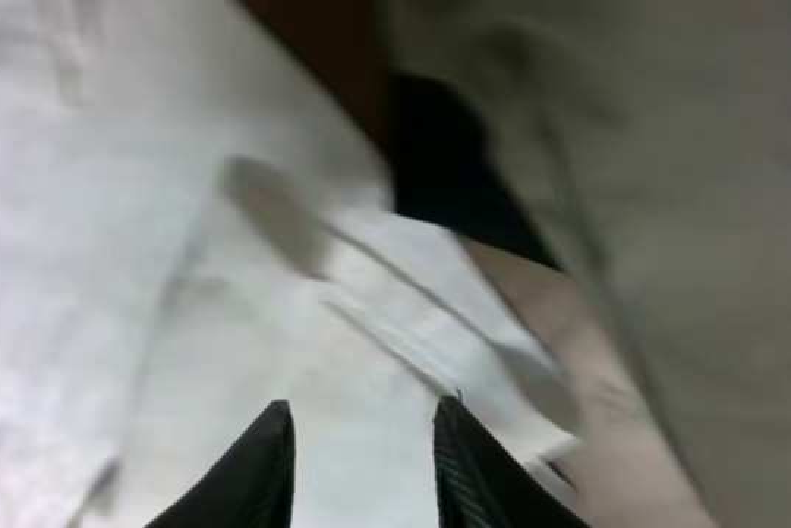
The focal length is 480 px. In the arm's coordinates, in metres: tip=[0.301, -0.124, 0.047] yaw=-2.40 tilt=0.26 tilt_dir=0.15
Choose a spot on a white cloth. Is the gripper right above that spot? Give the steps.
White cloth: at (112, 320)
Going straight down, the gripper lands at: (401, 321)
Offset right in the image ≈ -0.108 m
Offset up in the image ≈ -0.012 m
Image right, in the arm's axes = (cos(yaw), sin(yaw)) = (cos(-2.40), sin(-2.40)) = (-0.737, -0.675)
Image up, in the arm's axes = (-sin(yaw), cos(yaw)) = (0.675, -0.737)
Move = offset right × image right + offset up × image up = -0.108 × (-0.737, -0.675) + (-0.012) × (0.675, -0.737) = (0.071, 0.082) m
Goal = tip + move = (0.301, -0.124) + (0.071, 0.082) = (0.372, -0.042) m
Distance to move = √(0.071² + 0.082²) = 0.108 m
Lined up (within 0.02 m)? 0.108 ≥ 0.02, so no
